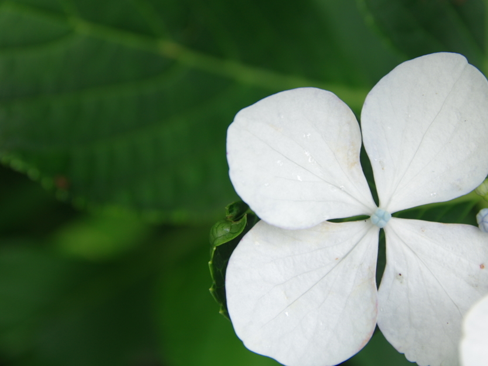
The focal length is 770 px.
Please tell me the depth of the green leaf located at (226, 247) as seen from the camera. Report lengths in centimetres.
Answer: ~10.4 cm
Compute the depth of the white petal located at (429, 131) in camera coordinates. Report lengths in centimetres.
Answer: ~10.3 cm
